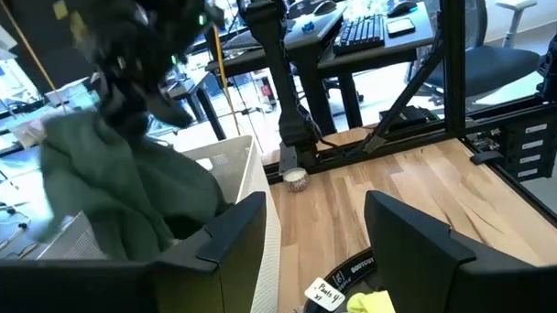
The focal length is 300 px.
Along the camera's viewing axis, point (8,246) is 291 centimetres out.
Point (409,242) sits 7 centimetres from the camera.
In the comparison between point (494,67) and point (451,112), the closer to the camera is point (451,112).
The camera is separated from point (273,187) by 80 centimetres.
Looking through the camera, point (530,64) is about 154 centimetres away.
